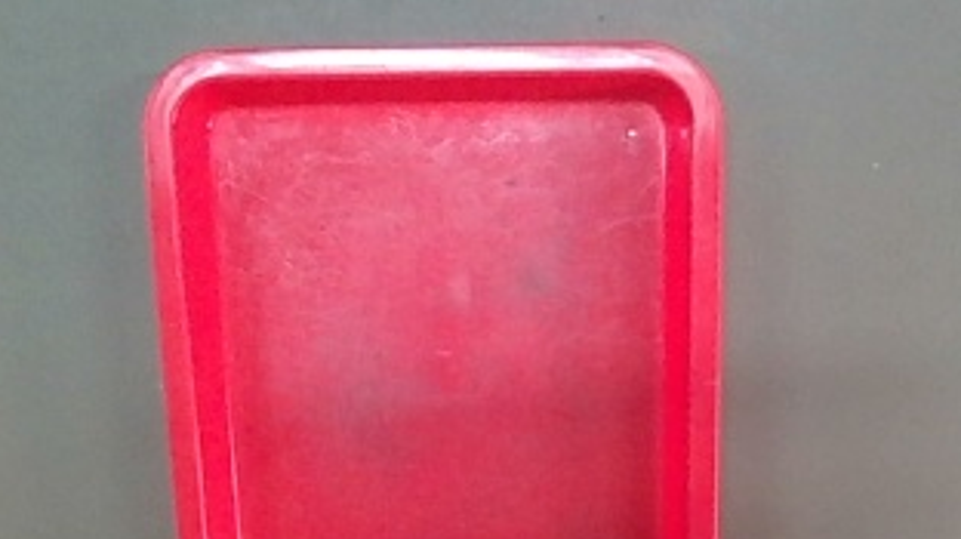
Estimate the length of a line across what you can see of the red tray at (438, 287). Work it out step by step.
Actual size ≈ 26.5 cm
Edges: (166, 392), (717, 381)
Size in the image = √((717 - 166)² + (392 - 381)²) = 551 px
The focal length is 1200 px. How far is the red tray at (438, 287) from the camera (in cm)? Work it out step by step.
Depth = focal length · actual size / size in the image = 1200 · 26.5 / 551 = 57.7 cm
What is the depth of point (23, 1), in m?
0.555
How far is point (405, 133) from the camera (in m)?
0.571
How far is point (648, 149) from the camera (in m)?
0.576
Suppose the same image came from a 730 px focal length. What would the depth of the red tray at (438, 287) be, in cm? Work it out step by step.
Depth = focal length · actual size / size in the image = 730 · 26.5 / 551 = 35.1 cm
